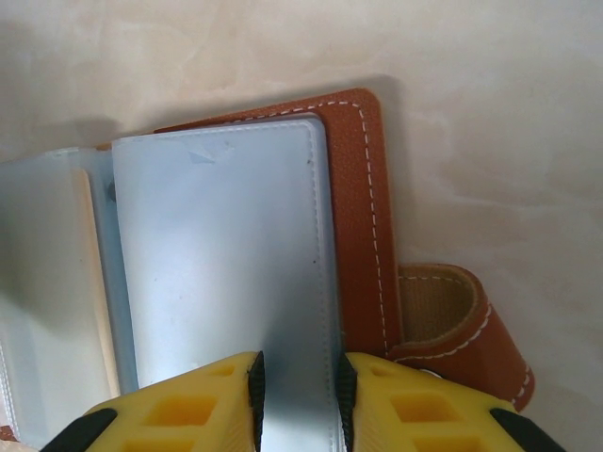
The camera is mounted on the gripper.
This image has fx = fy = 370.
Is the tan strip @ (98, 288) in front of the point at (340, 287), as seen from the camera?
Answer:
No.
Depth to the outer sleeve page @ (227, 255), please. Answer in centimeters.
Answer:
Around 9.0cm.
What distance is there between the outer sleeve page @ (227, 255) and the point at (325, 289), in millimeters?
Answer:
Around 25mm.
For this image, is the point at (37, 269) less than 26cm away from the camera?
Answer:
Yes.
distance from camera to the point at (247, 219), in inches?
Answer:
Around 3.4in.
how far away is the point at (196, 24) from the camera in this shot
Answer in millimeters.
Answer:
Around 97mm.
